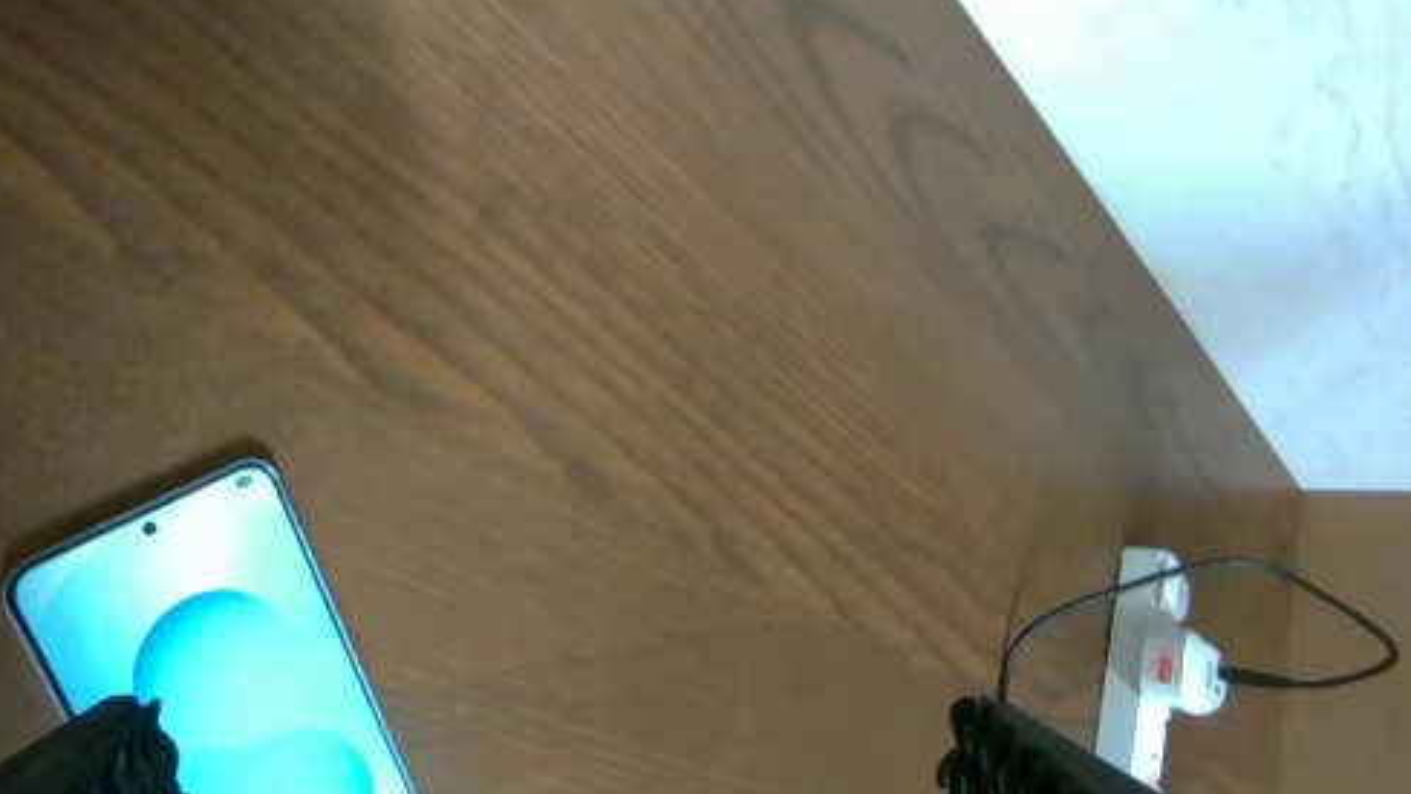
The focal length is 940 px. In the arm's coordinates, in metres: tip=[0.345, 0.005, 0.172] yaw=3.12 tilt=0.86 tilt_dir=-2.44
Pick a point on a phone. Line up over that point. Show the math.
Phone: at (171, 607)
Where the gripper would land: (100, 594)
Gap right in the picture ~ 0.016 m
Gap up in the picture ~ -0.004 m
Picture right, in the arm's axes = (cos(yaw), sin(yaw)) = (cos(3.12), sin(3.12)) = (-1.000, 0.022)
Picture up, in the arm's axes = (-sin(yaw), cos(yaw)) = (-0.022, -1.000)
Move = gap right * picture right + gap up * picture up = 0.016 * (-1.000, 0.022) + (-0.004) * (-0.022, -1.000) = (-0.016, 0.004) m
Goal = tip + move = (0.345, 0.005) + (-0.016, 0.004) = (0.329, 0.009) m
Length of the move = sqrt((-0.016)**2 + 0.004**2) = 0.016 m
Already lined up (within 0.02 m)? 0.016 < 0.02, so yes
